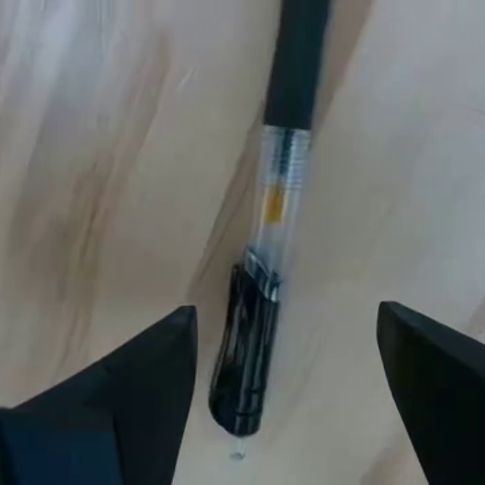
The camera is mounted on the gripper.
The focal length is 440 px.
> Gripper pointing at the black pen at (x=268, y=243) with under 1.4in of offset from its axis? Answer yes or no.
Yes
